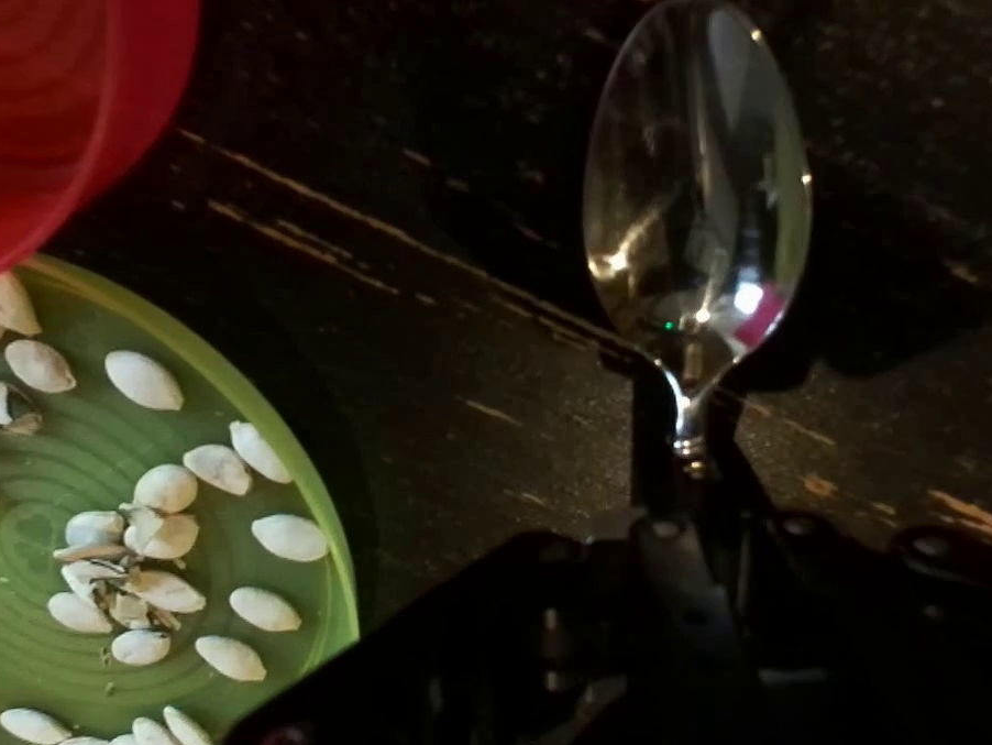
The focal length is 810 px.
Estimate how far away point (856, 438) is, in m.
0.180
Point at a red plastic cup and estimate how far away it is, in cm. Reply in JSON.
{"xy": [1, 132], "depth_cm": 17.4}
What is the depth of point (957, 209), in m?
0.157
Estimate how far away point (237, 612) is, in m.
0.220
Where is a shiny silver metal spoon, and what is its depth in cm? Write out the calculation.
Pixel: (698, 187)
Opposite edges: (582, 220), (812, 220)
Size in the image = 812 - 582 = 230 px
Actual size ≈ 4.3 cm
Distance from the camera = focal length × actual size / size in the image = 810 × 4.3 / 230 = 15.1 cm
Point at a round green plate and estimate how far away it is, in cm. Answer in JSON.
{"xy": [1, 660], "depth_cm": 24.4}
